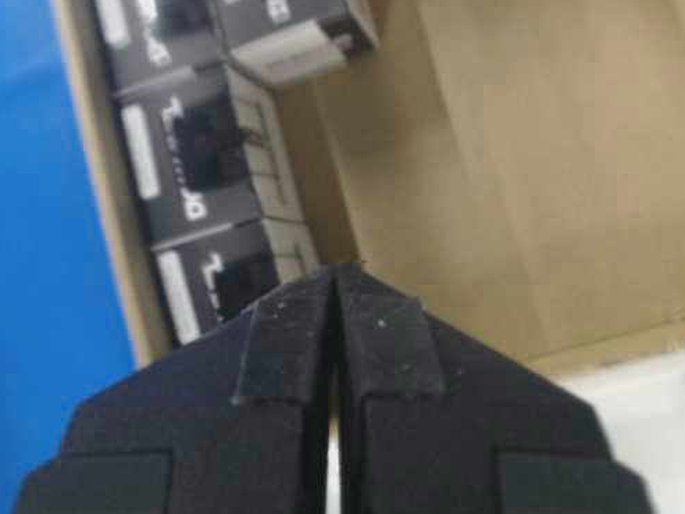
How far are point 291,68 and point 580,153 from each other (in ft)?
0.393

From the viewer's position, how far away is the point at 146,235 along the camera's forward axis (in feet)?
1.113

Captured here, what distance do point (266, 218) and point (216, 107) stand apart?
4.6 cm

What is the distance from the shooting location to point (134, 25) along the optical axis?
13.64 inches

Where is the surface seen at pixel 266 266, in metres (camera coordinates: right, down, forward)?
(-0.028, 0.003, 0.327)

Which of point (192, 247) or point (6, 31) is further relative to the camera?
point (6, 31)

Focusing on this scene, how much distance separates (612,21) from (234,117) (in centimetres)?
15.1

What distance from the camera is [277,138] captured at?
1.228 ft

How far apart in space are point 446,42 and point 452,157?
0.047 meters

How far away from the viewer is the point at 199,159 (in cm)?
33.6

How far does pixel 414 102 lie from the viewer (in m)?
0.371

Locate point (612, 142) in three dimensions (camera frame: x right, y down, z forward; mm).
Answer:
(103, -44, 353)

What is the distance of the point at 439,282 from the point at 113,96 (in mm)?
148

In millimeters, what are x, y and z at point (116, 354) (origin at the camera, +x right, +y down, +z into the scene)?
(-100, 43, 395)

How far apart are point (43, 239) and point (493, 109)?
0.679ft

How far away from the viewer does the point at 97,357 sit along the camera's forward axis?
1.302 ft

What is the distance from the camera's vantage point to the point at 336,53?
0.370 metres

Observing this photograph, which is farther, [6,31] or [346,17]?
[6,31]

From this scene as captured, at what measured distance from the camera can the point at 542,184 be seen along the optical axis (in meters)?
0.358

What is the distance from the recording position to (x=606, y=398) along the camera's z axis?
0.345m
